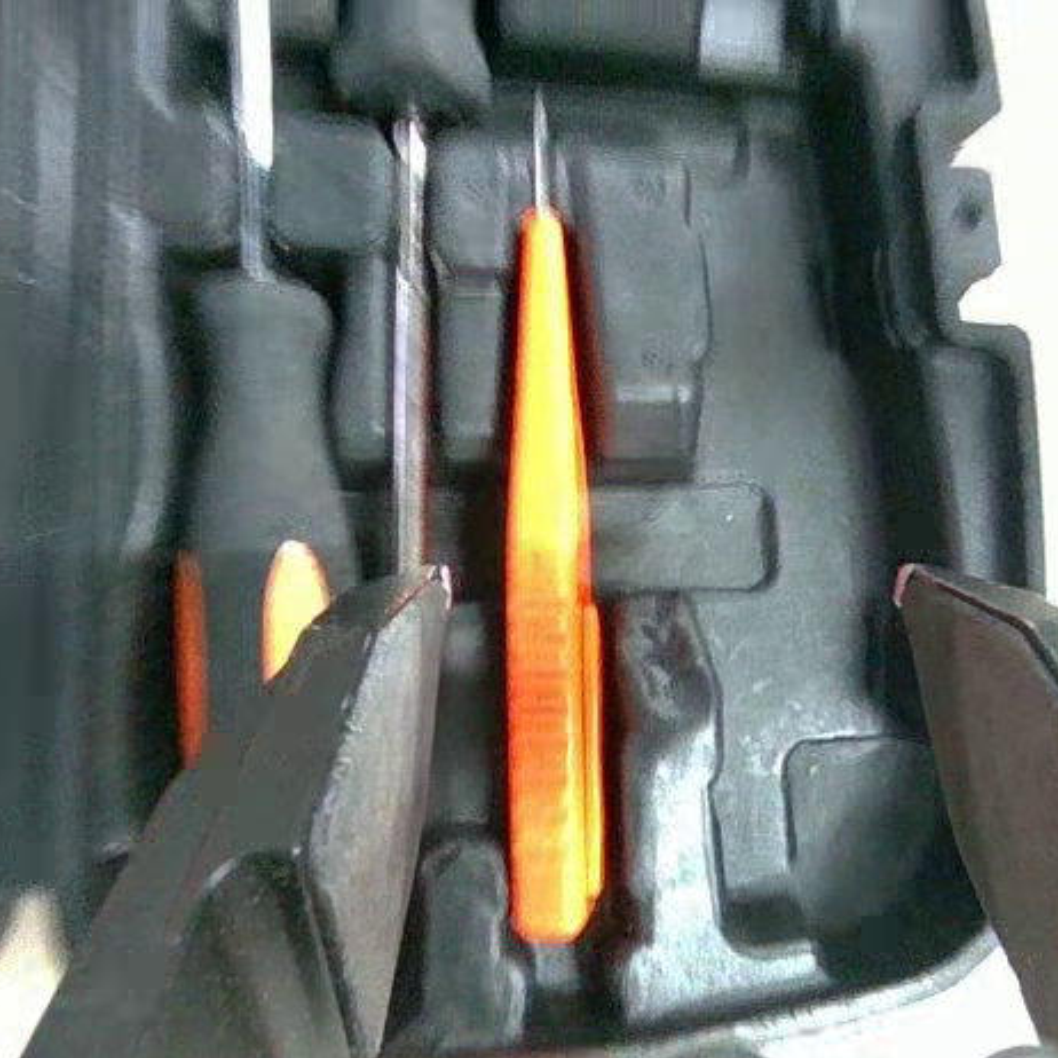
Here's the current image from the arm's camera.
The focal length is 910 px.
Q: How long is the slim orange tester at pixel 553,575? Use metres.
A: I make the slim orange tester at pixel 553,575 about 0.107 metres.
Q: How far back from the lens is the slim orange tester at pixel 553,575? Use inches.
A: 4.9 inches or so.
